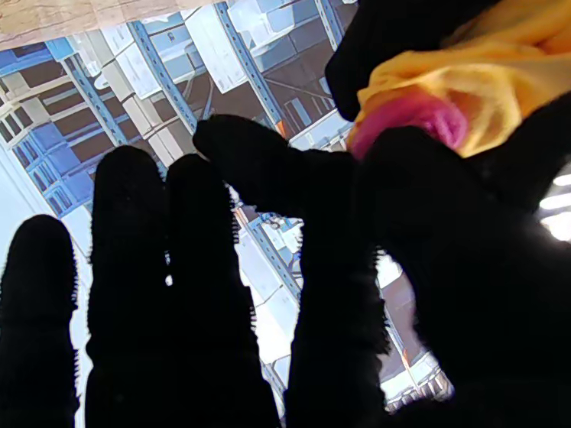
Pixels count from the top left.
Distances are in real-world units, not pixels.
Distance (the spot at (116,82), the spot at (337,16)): 18.7 in.
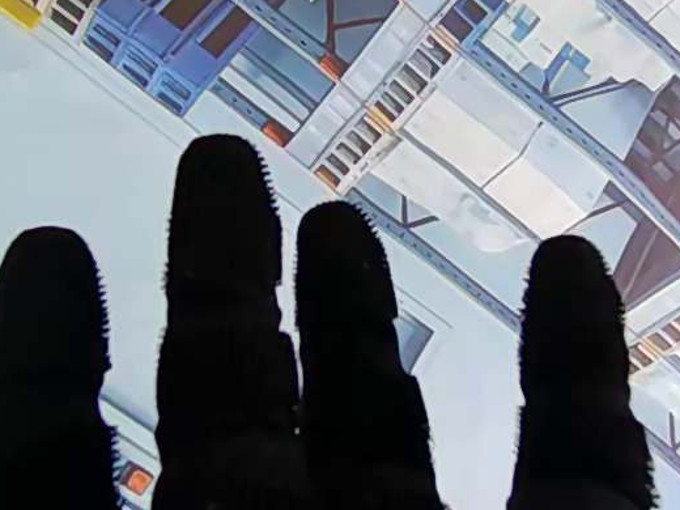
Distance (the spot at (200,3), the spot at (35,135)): 5.8 in.
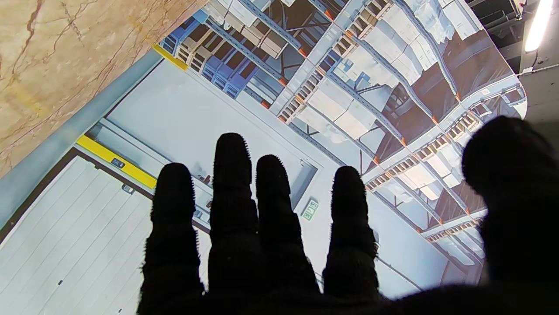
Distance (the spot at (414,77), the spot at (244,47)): 19.5 in.
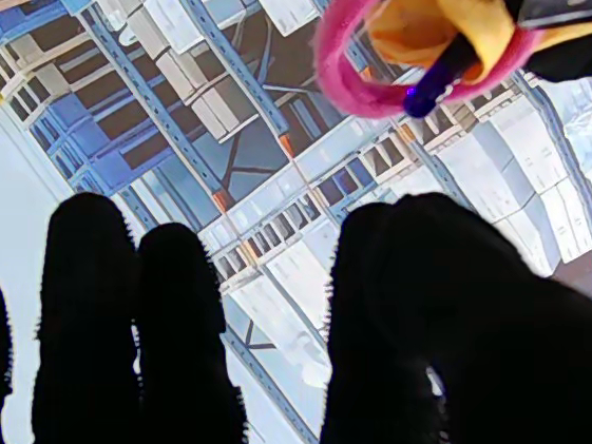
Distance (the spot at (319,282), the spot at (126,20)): 11.7 in.
